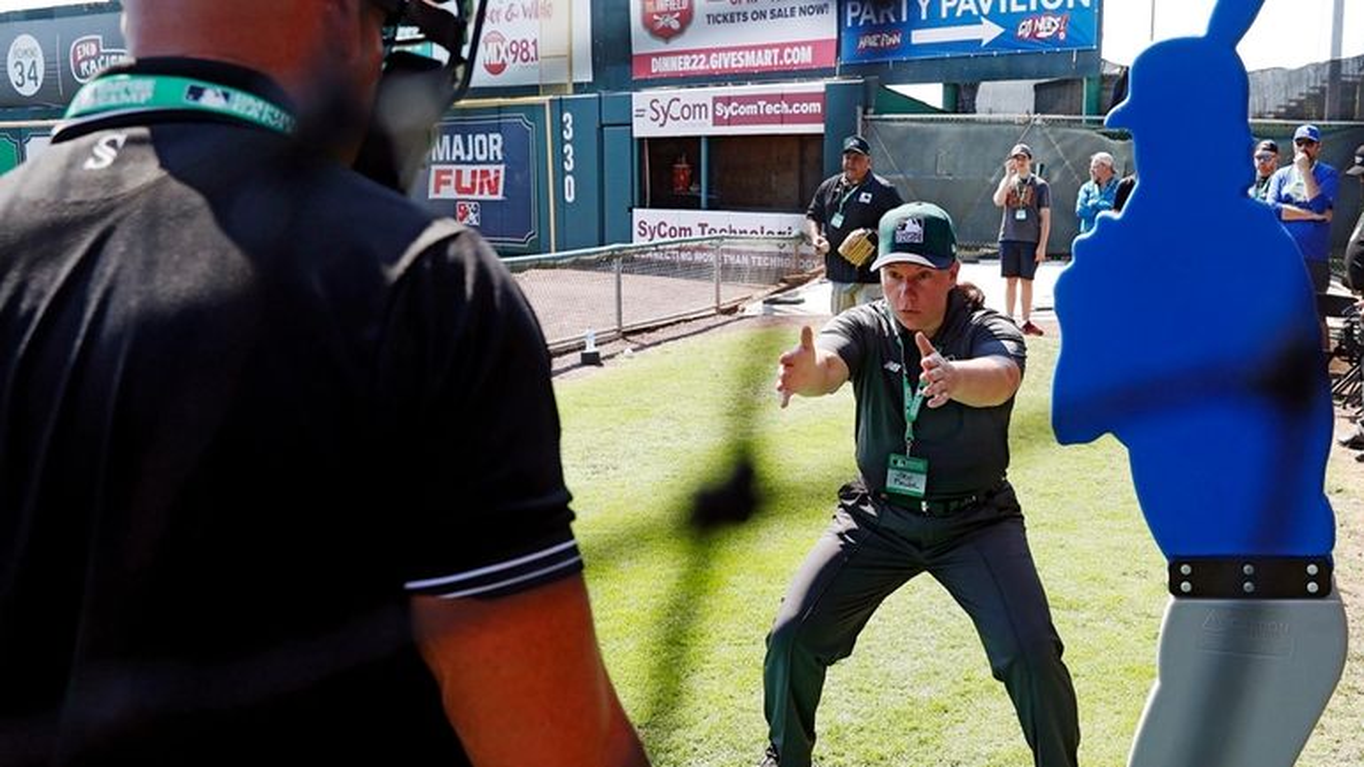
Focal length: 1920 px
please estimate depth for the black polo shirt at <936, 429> 173.2 inches.
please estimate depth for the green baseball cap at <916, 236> 175.3 inches.
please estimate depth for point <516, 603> 113.1 inches.
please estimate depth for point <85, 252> 112.8 inches.
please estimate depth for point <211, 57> 113.8 inches.
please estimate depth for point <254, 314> 111.4 inches.
